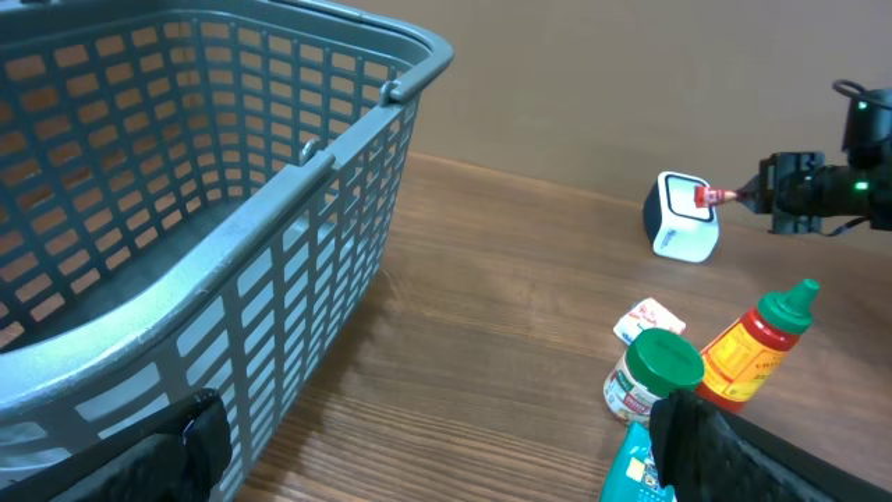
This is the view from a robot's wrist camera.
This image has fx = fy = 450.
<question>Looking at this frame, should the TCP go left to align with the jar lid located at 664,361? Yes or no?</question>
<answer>No</answer>
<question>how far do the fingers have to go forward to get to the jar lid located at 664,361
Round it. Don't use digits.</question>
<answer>Twenty-six centimetres</answer>
